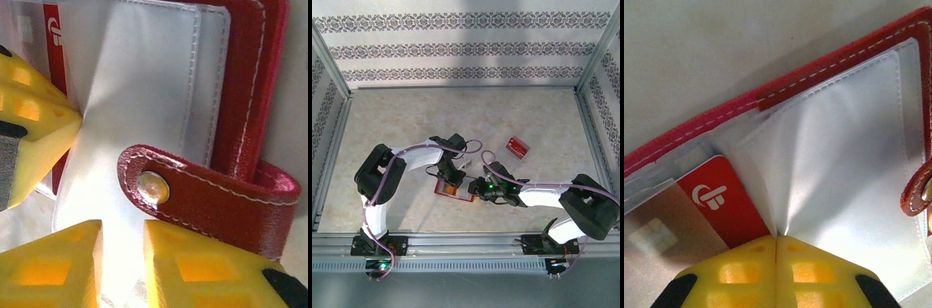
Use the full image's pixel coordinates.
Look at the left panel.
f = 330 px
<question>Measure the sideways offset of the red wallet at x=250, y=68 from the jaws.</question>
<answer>right: 1 in</answer>
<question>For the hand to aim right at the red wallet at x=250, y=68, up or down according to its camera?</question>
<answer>up</answer>
